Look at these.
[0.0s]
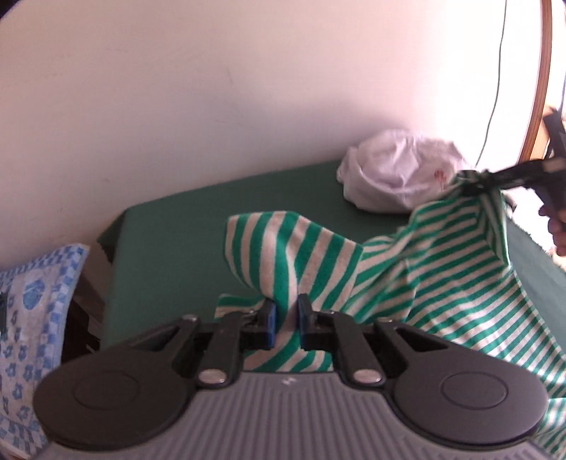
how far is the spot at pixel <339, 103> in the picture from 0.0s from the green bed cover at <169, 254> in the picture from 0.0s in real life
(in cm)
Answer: 49.2 cm
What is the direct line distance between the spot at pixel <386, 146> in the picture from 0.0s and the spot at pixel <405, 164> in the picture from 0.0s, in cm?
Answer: 4.9 cm
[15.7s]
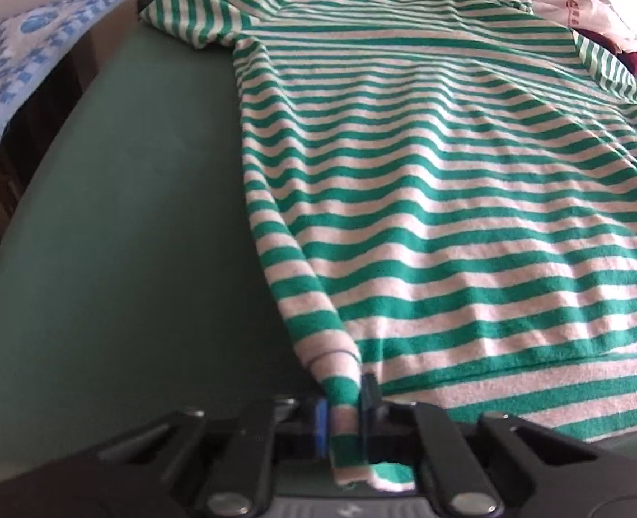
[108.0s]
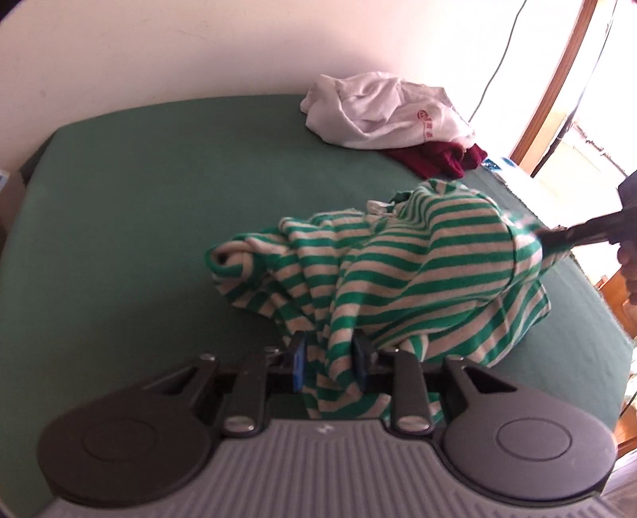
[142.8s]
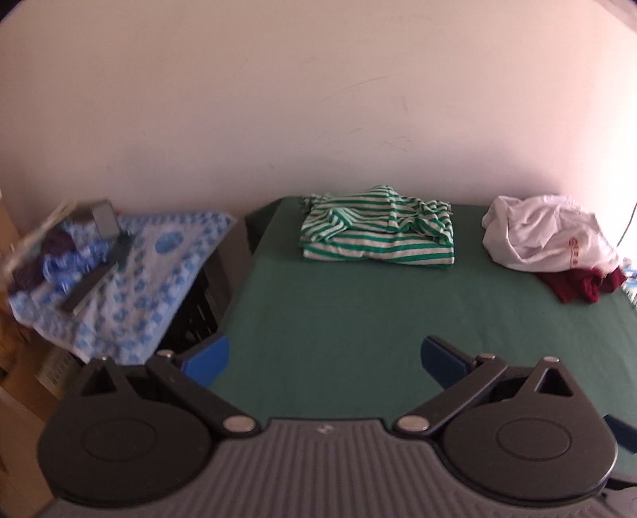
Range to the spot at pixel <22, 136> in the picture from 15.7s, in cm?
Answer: 47.7 cm
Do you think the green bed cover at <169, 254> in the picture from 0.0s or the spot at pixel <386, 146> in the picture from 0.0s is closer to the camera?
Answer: The green bed cover at <169, 254> in the picture from 0.0s
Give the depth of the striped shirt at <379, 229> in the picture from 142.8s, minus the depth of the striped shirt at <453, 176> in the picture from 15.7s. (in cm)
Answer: 21.8 cm
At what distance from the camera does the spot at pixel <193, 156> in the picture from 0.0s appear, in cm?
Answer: 52.0 cm
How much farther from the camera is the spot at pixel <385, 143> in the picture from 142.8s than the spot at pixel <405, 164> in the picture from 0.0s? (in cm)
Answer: 13.3 cm
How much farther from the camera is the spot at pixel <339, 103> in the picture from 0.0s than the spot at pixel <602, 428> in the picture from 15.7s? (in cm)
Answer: 40.3 cm
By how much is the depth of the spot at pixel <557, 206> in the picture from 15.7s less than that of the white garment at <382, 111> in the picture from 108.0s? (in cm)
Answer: 13.9 cm
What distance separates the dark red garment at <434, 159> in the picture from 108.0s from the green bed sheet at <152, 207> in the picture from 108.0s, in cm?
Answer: 39.0 cm
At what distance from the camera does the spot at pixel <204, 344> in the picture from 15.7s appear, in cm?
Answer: 17.8 cm
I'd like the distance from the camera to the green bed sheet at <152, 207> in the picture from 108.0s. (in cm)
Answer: 24.0 cm
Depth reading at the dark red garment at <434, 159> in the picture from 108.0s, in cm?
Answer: 41.7 cm
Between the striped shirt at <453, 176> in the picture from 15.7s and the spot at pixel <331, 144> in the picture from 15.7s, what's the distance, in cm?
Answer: 8.0 cm
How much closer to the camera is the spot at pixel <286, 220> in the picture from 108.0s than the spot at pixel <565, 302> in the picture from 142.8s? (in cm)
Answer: 18.7 cm
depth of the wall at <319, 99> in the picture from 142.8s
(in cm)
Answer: 53.4 cm
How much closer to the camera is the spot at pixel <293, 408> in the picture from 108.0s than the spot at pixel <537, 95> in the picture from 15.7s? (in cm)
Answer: 19.6 cm
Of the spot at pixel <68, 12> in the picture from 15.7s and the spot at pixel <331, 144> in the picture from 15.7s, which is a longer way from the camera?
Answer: The spot at pixel <68, 12> in the picture from 15.7s
